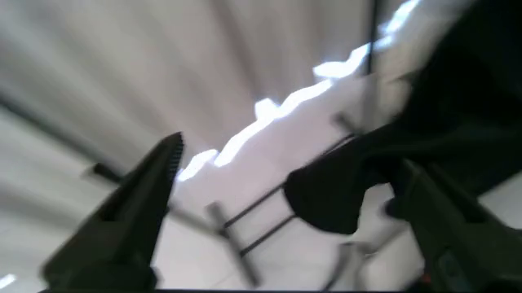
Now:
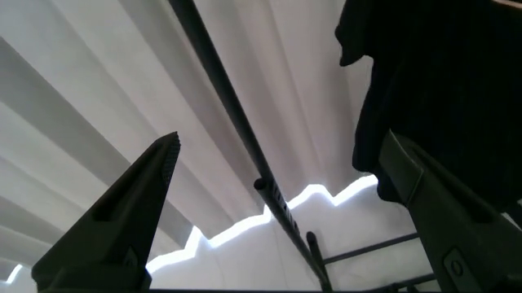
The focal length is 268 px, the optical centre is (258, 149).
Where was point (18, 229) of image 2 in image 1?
out of view
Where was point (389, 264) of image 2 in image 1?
[279, 203]
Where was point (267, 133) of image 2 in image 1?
[138, 122]
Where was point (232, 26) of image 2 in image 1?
[49, 26]
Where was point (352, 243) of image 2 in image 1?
[248, 197]
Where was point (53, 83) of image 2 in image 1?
out of view
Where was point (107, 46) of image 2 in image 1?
out of view
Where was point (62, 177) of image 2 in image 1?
out of view
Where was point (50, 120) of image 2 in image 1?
out of view
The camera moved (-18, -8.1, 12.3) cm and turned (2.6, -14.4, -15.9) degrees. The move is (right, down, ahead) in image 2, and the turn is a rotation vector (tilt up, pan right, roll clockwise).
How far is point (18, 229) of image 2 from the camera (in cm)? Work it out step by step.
Same point in image 1: out of view, so can't triangulate
Estimated depth ≈ 119.6 cm
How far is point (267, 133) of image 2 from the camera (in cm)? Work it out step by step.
Same point in image 1: (138, 122)
Lens distortion: small
Without the rotation = (138, 122) rotated by (-2.6, 14.4, 15.9) degrees = (221, 115)
Parallax in x = 221 − 267 = -46 px
Pixels from centre = 221 − 258 = -37 px
Depth = (focal length × move right − pixels from centre × move ahead) / parallax = (268 × (-18) − (-37) × 12.3) / (-46) = (-4824 − (-455.1)) / (-46) = -4368.9 / (-46) = 95.0 cm
